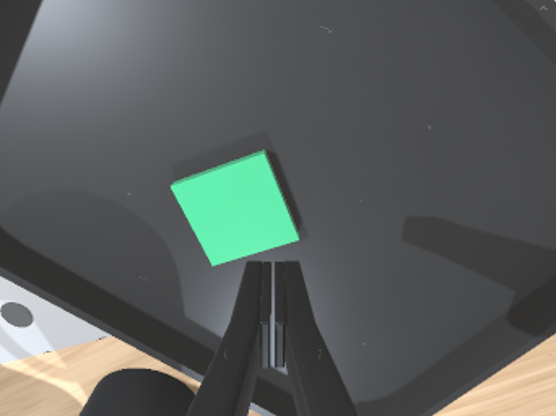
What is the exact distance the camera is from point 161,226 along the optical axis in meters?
0.177

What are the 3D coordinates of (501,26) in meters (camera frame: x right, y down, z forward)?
(0.093, -0.076, 0.128)

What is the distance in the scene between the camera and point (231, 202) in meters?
0.162

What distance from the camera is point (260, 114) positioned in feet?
0.486

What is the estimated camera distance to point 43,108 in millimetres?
150

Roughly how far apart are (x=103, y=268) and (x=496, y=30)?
23.0 centimetres

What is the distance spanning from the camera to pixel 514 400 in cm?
23.3

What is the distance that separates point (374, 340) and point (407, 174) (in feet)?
0.360

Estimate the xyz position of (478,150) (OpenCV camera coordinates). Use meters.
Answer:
(0.095, -0.028, 0.152)

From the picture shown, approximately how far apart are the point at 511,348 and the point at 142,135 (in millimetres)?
228

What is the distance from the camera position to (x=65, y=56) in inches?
5.49

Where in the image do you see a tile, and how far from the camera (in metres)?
(236, 208), 0.164 metres

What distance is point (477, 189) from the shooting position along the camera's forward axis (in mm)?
161

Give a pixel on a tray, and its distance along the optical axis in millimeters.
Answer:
(317, 60), 137 millimeters

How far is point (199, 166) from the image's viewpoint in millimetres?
161
